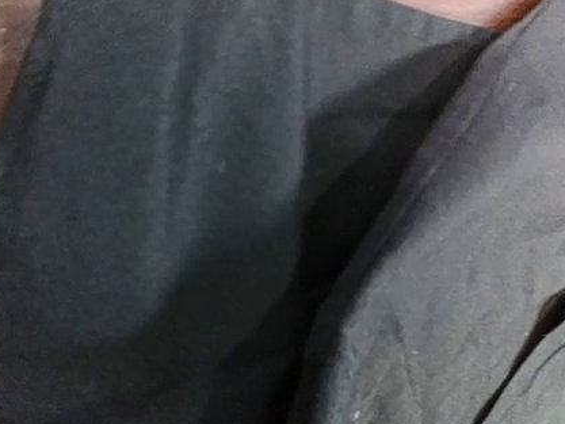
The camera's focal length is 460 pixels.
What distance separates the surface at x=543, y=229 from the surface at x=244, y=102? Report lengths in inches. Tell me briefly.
It's about 6.8 in.
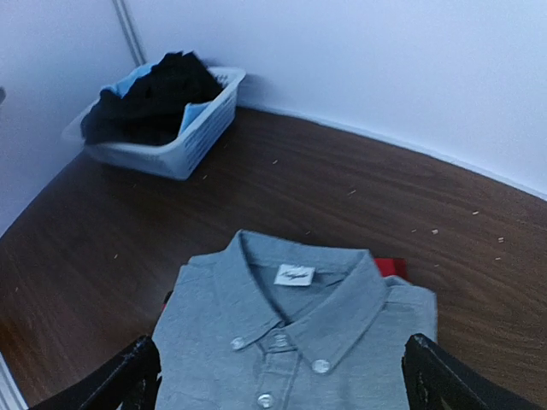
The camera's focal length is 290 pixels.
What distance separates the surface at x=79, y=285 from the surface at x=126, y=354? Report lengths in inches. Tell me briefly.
It's about 15.9 in.
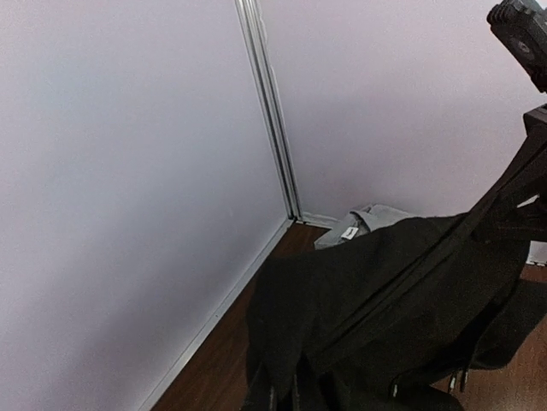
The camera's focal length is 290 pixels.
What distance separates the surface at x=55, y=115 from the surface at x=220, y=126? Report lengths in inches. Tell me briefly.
It's about 13.1 in.
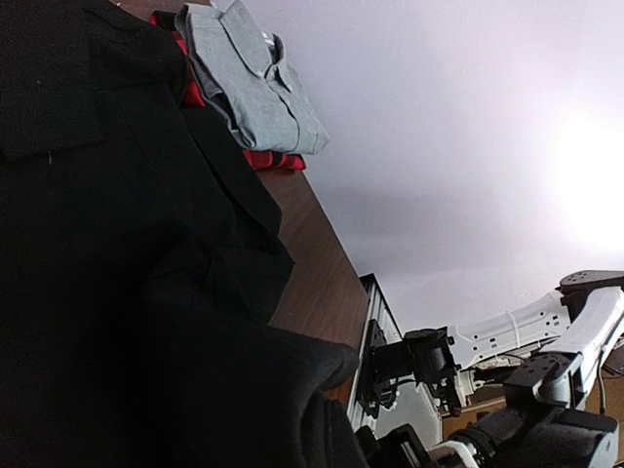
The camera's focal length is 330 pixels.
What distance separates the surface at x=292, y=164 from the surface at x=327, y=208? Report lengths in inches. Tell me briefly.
It's about 7.2 in.
